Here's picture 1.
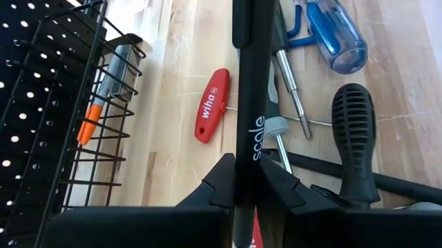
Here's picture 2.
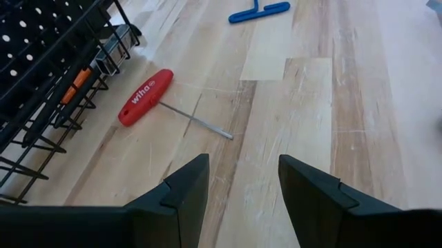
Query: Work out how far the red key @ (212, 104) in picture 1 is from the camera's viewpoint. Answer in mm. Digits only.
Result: 219
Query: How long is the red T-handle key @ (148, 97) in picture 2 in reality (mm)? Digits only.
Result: 77
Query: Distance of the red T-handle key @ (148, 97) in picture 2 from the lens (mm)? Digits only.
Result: 234
